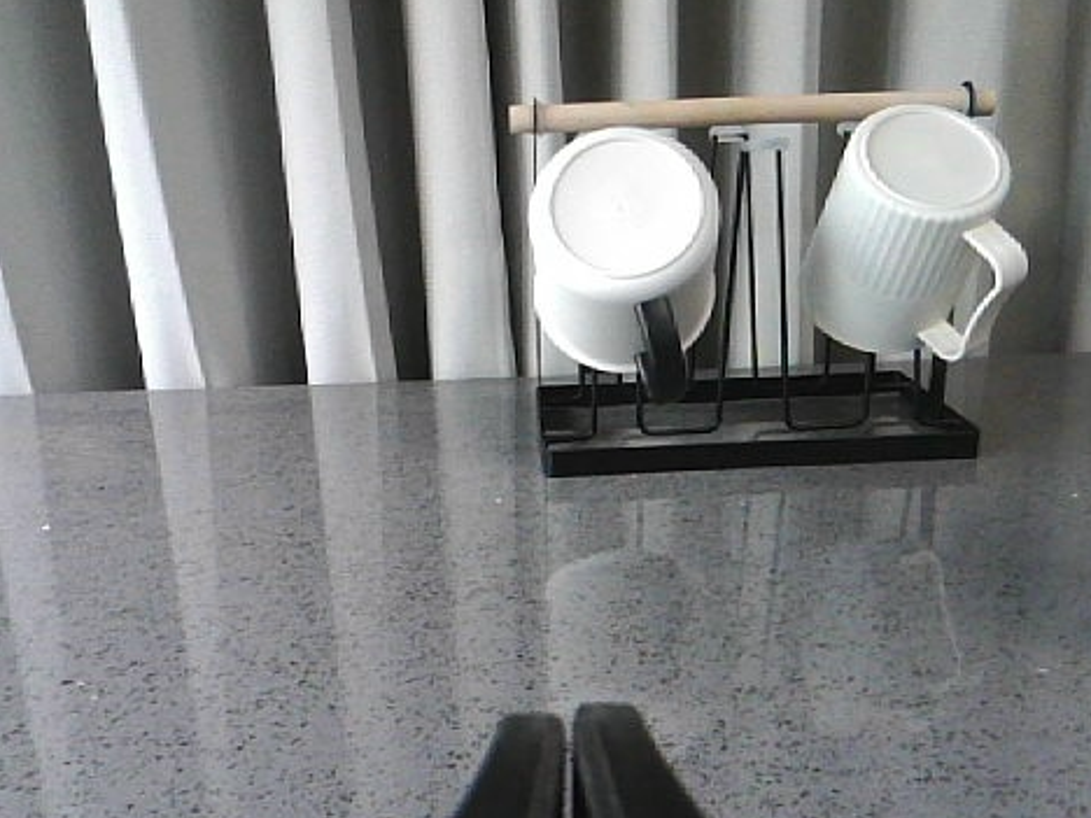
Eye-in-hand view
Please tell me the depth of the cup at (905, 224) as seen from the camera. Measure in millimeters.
531 mm.

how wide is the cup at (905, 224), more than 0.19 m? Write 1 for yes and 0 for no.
0

